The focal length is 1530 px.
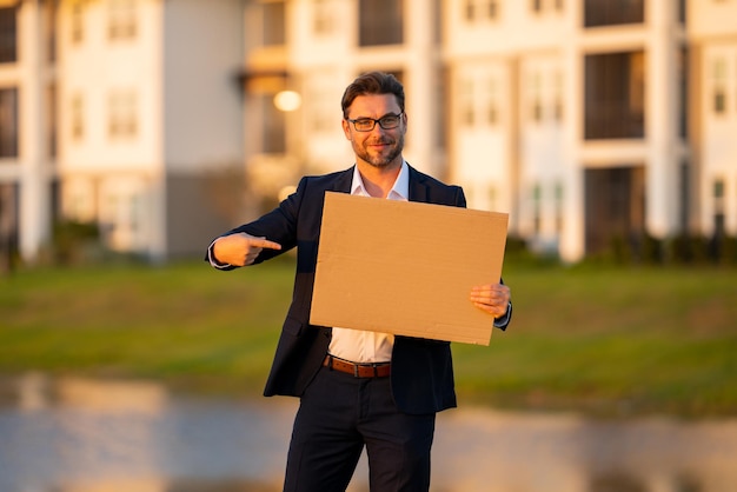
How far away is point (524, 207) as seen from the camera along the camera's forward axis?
138 ft

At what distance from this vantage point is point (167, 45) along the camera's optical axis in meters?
46.8

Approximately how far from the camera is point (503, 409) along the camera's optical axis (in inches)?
610

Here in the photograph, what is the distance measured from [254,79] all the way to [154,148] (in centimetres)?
393

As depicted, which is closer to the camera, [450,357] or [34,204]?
[450,357]

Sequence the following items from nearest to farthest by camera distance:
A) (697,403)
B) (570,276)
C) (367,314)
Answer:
(367,314)
(697,403)
(570,276)

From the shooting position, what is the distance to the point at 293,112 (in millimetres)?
47000

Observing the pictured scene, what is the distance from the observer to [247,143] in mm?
48844

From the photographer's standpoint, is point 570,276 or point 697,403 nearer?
point 697,403

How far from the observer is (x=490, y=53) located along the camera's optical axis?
140 ft

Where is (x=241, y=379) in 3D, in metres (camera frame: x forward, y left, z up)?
(18.80, 1.55, -1.64)

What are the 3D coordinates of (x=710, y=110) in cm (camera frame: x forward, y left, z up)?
(3988, -890, 354)

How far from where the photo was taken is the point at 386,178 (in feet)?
19.5

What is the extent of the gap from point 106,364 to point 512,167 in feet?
75.1

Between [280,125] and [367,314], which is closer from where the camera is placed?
[367,314]

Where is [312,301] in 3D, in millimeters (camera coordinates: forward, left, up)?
(5695, 208, -208)

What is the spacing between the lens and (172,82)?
154 ft

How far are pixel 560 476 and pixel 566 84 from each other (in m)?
30.3

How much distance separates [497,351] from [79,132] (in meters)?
31.9

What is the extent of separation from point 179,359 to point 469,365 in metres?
4.39

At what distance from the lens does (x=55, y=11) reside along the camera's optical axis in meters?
49.8

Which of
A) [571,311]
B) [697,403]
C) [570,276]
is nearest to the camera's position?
[697,403]

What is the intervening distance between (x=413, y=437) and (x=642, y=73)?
35.6 metres
